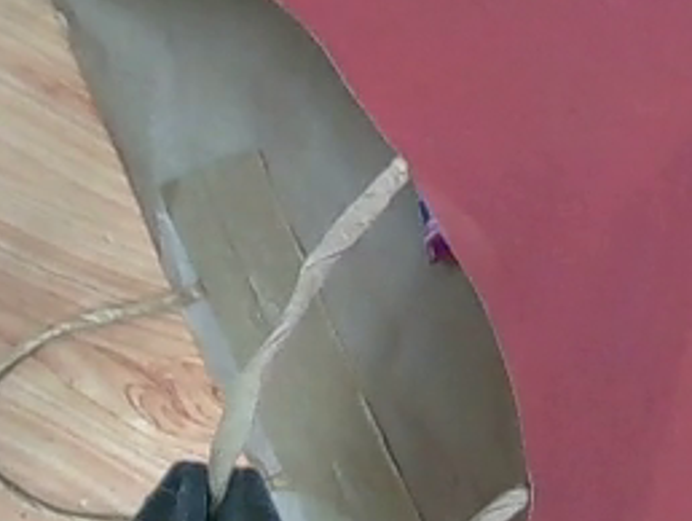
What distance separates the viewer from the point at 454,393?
383mm

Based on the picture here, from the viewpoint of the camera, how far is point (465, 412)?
0.383 metres

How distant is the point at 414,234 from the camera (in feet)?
1.274

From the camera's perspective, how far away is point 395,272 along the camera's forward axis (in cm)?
38.4

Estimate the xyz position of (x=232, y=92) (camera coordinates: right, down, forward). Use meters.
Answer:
(-0.041, -0.059, 0.378)

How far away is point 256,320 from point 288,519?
0.071 meters

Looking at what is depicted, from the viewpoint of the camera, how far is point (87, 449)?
0.348 metres

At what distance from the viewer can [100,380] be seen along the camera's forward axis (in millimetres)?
354

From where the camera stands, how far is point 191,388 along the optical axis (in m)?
0.364

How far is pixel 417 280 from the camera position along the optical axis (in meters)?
0.386

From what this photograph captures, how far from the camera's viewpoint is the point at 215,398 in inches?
14.41

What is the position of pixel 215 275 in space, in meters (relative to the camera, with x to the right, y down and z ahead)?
(-0.046, 0.006, 0.368)

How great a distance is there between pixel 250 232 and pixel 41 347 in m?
0.084

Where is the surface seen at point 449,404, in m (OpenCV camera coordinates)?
(0.037, 0.053, 0.382)
